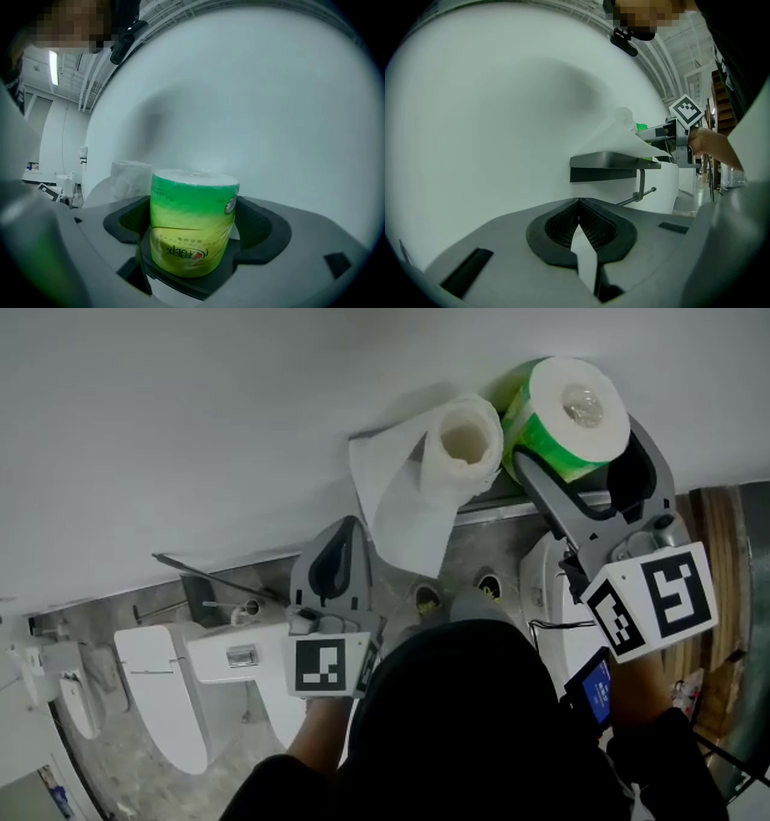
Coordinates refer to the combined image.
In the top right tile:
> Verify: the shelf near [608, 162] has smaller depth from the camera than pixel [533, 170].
yes
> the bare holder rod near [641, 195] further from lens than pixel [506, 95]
yes
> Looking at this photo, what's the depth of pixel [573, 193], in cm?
Around 17.6cm.
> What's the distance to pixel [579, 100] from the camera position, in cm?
21.2cm, roughly.
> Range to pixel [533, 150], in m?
About 0.149m from the camera.
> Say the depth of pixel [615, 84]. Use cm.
Approximately 32.6cm.
